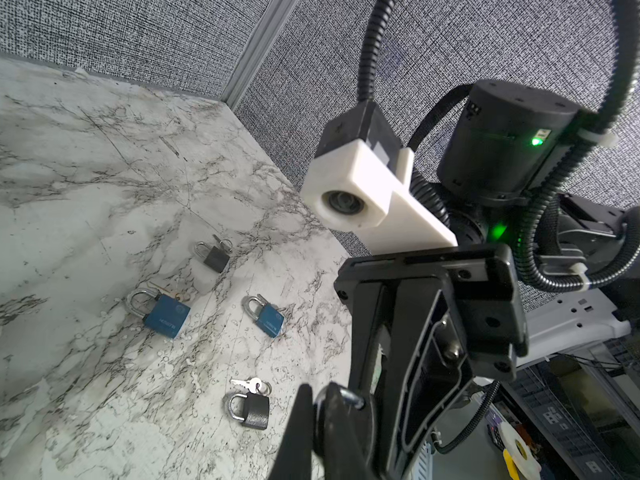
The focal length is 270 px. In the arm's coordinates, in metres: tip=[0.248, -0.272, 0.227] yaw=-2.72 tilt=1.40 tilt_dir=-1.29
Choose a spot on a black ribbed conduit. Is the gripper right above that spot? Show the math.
Black ribbed conduit: pixel (628, 17)
Spot straight below the gripper: (313, 401)
Error right in the picture ≈ 0.026 m
Error up in the picture ≈ 0.087 m
Picture right, in the arm's axes = (cos(yaw), sin(yaw)) = (cos(-2.72), sin(-2.72)) = (-0.912, -0.409)
Picture up, in the arm's axes = (-sin(yaw), cos(yaw)) = (0.409, -0.912)
Move = error right × picture right + error up × picture up = 0.026 × (-0.912, -0.409) + 0.087 × (0.409, -0.912) = (0.012, -0.090) m
New position = tip + move = (0.248, -0.272) + (0.012, -0.090) = (0.260, -0.362) m
Distance to move = √(0.012² + (-0.090)²) = 0.091 m
Lined up (within 0.02 m)? 0.091 ≥ 0.02, so no
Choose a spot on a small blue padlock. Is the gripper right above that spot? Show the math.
Small blue padlock: pixel (169, 312)
Spot straight below the gripper: (313, 401)
Error right in the picture ≈ -0.029 m
Error up in the picture ≈ 0.147 m
Picture right, in the arm's axes = (cos(yaw), sin(yaw)) = (cos(-2.72), sin(-2.72)) = (-0.912, -0.409)
Picture up, in the arm's axes = (-sin(yaw), cos(yaw)) = (0.409, -0.912)
Move = error right × picture right + error up × picture up = -0.029 × (-0.912, -0.409) + 0.147 × (0.409, -0.912) = (0.087, -0.122) m
New position = tip + move = (0.248, -0.272) + (0.087, -0.122) = (0.335, -0.394) m
Distance to move = √(0.087² + (-0.122)²) = 0.150 m
Lined up (within 0.02 m)? 0.150 ≥ 0.02, so no
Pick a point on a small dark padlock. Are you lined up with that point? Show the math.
Small dark padlock: pixel (215, 255)
Spot straight below the gripper: (313, 401)
Error right in the picture ≈ -0.007 m
Error up in the picture ≈ 0.254 m
Picture right, in the arm's axes = (cos(yaw), sin(yaw)) = (cos(-2.72), sin(-2.72)) = (-0.912, -0.409)
Picture up, in the arm's axes = (-sin(yaw), cos(yaw)) = (0.409, -0.912)
Move = error right × picture right + error up × picture up = -0.007 × (-0.912, -0.409) + 0.254 × (0.409, -0.912) = (0.110, -0.229) m
New position = tip + move = (0.248, -0.272) + (0.110, -0.229) = (0.358, -0.501) m
Distance to move = √(0.110² + (-0.229)²) = 0.254 m
Lined up (within 0.02 m)? 0.254 ≥ 0.02, so no
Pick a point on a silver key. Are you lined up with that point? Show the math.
Silver key: pixel (252, 384)
Spot straight below the gripper: (313, 401)
Error right in the picture ≈ 0.092 m, ignoring height (the point only appears left of the landing spot because of the viewpoint)
Error up in the picture ≈ 0.115 m
Picture right, in the arm's axes = (cos(yaw), sin(yaw)) = (cos(-2.72), sin(-2.72)) = (-0.912, -0.409)
Picture up, in the arm's axes = (-sin(yaw), cos(yaw)) = (0.409, -0.912)
Move = error right × picture right + error up × picture up = 0.092 × (-0.912, -0.409) + 0.115 × (0.409, -0.912) = (-0.037, -0.143) m
New position = tip + move = (0.248, -0.272) + (-0.037, -0.143) = (0.211, -0.415) m
Distance to move = √((-0.037)² + (-0.143)²) = 0.148 m
Lined up (within 0.02 m)? 0.148 ≥ 0.02, so no
